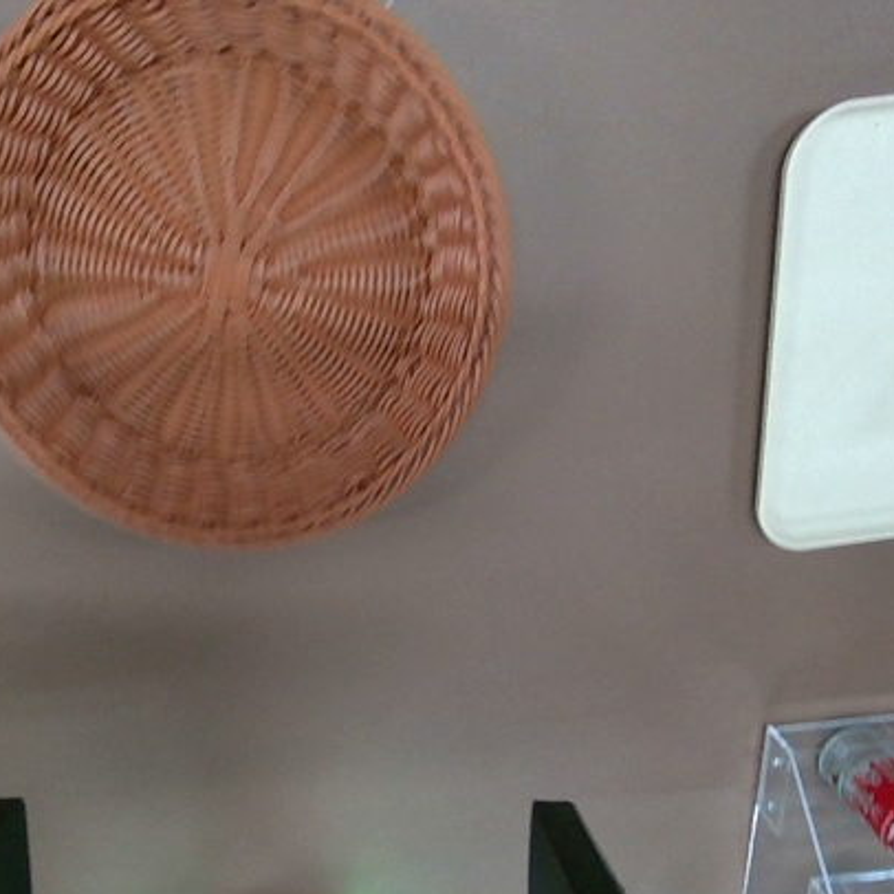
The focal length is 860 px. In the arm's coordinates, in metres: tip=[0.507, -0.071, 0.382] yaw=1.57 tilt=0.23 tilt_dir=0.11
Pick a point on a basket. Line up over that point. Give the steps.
Basket: at (219, 236)
Where the gripper would land: (307, 390)
Error right in the picture: about -0.045 m
Error up in the picture: about 0.087 m
Picture right, in the arm's axes = (cos(yaw), sin(yaw)) = (cos(1.57), sin(1.57)) = (0.001, 1.000)
Picture up, in the arm's axes = (-sin(yaw), cos(yaw)) = (-1.000, 0.001)
Move = error right * picture right + error up * picture up = -0.045 * (0.001, 1.000) + 0.087 * (-1.000, 0.001) = (-0.087, -0.045) m
New position = tip + move = (0.507, -0.071) + (-0.087, -0.045) = (0.420, -0.116) m
Distance to move = sqrt((-0.087)^2 + (-0.045)^2) = 0.098 m
Lined up to begin with (within 0.02 m)? 0.098 >= 0.02, so no
